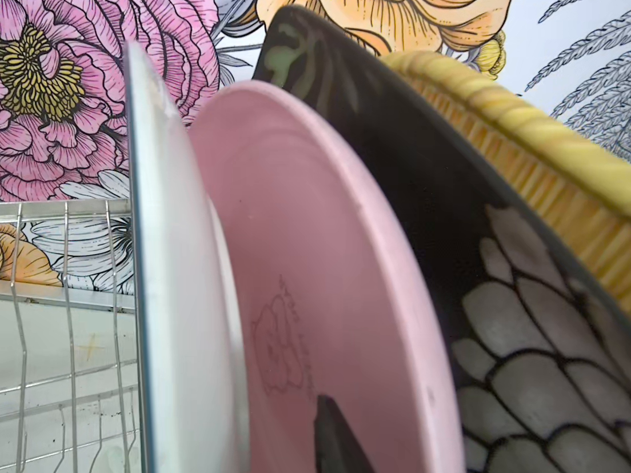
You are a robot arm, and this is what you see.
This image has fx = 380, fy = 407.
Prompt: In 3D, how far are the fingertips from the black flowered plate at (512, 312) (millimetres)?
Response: 63 mm

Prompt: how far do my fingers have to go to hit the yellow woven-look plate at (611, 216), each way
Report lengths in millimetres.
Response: right: 86 mm, up: 42 mm, forward: 20 mm

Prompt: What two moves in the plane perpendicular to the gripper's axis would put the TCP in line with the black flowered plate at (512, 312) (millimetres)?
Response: right: 58 mm, up: 26 mm

